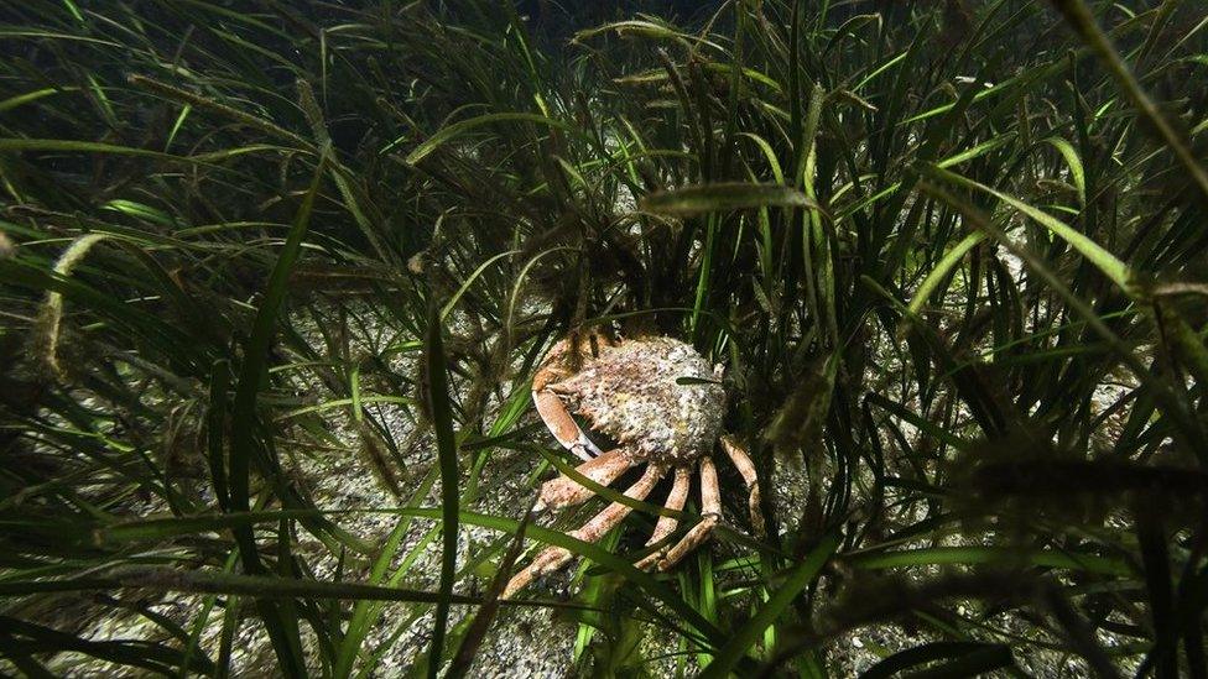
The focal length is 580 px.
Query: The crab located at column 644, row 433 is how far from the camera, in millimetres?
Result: 489
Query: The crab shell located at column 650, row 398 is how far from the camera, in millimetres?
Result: 498
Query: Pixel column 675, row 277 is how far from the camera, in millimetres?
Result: 547
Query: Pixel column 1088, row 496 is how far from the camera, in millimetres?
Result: 222
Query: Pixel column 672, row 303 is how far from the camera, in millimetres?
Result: 565
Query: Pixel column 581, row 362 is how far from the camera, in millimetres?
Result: 544
